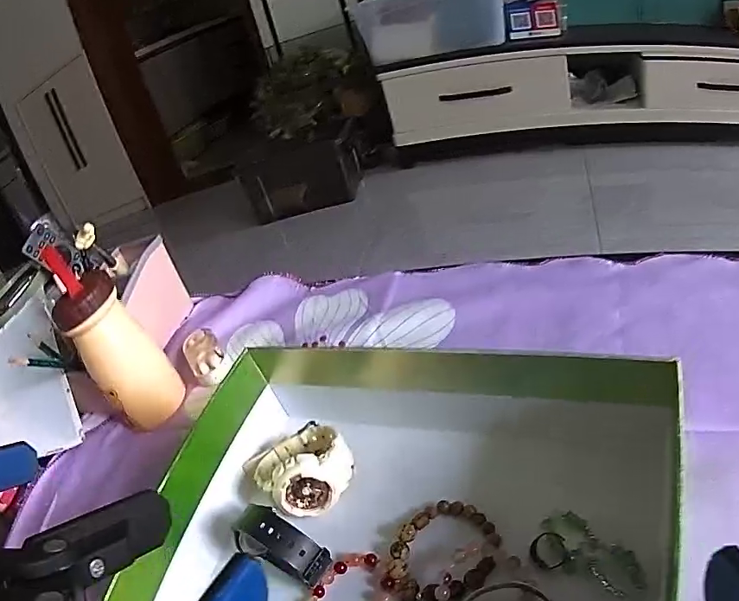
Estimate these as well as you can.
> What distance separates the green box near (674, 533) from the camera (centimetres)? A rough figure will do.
Looks like 17 cm.
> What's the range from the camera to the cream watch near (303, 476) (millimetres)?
Maybe 301 mm.
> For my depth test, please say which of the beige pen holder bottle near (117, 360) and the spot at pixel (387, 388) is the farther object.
I'd go with the beige pen holder bottle near (117, 360).
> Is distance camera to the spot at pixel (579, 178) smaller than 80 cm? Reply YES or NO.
NO
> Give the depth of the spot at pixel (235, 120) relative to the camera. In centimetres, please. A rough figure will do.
It's roughly 332 cm from the lens.
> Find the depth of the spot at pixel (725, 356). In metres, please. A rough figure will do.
Somewhere near 0.31 m.
